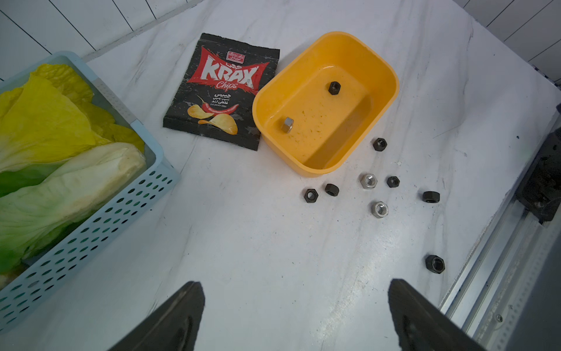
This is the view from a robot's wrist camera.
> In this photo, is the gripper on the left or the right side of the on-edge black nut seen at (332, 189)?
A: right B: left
B: left
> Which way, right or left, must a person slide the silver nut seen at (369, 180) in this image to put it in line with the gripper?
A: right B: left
B: left
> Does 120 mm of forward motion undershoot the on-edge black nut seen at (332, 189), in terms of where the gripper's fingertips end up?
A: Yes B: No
A: Yes
